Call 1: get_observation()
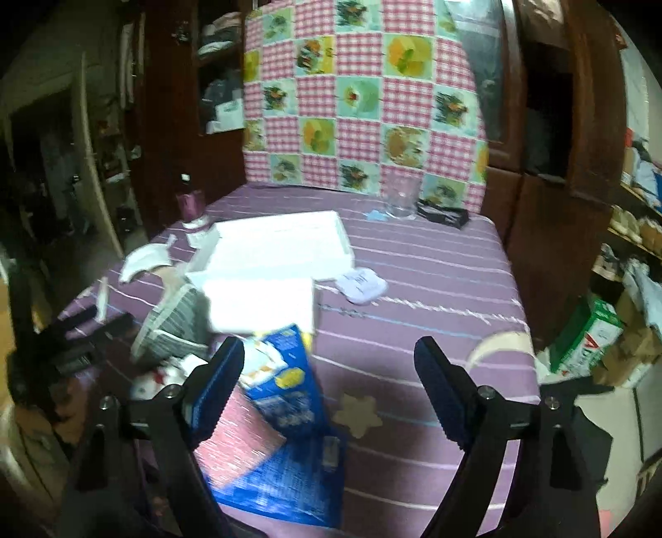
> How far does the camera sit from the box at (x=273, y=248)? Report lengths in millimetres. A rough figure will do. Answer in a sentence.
The estimated depth of the box at (x=273, y=248) from the camera is 484 mm.
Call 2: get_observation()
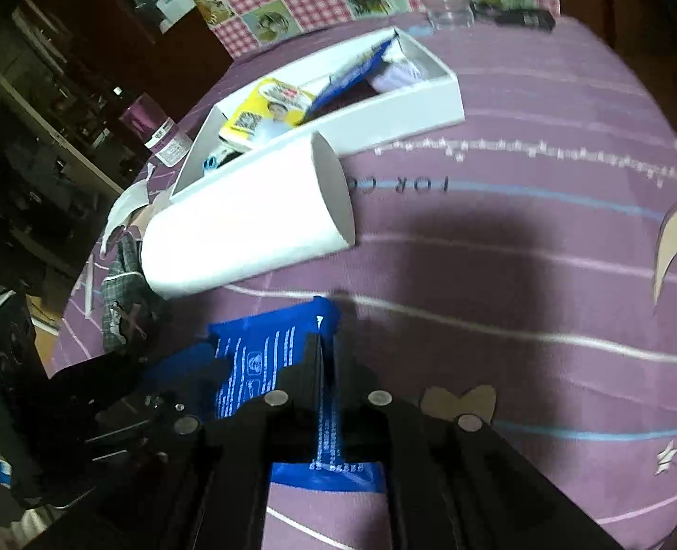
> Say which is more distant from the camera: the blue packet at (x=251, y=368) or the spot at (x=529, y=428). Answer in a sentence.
Of the blue packet at (x=251, y=368) and the spot at (x=529, y=428), the more distant from the viewpoint is the blue packet at (x=251, y=368).
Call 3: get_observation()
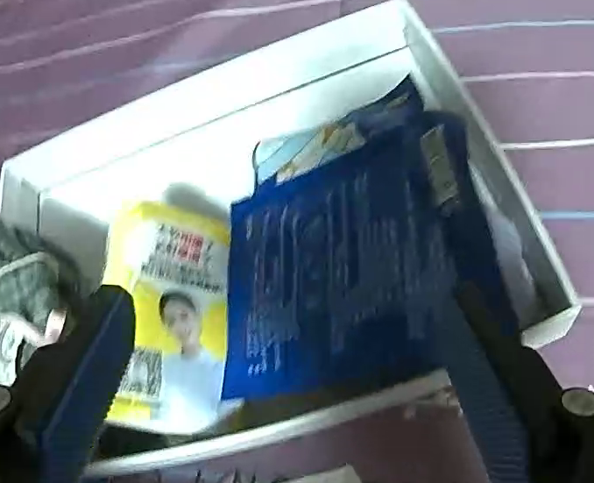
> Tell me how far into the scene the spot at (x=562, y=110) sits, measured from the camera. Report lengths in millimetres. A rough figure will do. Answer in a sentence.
The spot at (x=562, y=110) has a depth from the camera of 259 mm.
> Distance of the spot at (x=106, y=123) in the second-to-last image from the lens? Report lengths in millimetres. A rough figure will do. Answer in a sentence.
Seen from the camera, the spot at (x=106, y=123) in the second-to-last image lies at a depth of 1065 mm.
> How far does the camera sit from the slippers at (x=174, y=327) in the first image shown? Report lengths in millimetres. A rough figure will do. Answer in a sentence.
The slippers at (x=174, y=327) in the first image shown appears at a camera distance of 235 mm.
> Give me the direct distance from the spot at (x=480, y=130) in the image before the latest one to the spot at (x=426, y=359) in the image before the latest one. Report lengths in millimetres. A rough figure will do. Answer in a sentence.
The straight-line distance between the spot at (x=480, y=130) in the image before the latest one and the spot at (x=426, y=359) in the image before the latest one is 168 mm.
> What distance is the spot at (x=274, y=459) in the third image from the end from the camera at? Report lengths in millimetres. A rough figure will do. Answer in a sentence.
Judging by eye, the spot at (x=274, y=459) in the third image from the end is 173 mm from the camera.
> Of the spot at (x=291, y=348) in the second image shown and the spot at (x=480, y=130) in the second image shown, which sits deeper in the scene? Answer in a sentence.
Between the spot at (x=480, y=130) in the second image shown and the spot at (x=291, y=348) in the second image shown, the one that lies farther from the camera is the spot at (x=480, y=130) in the second image shown.
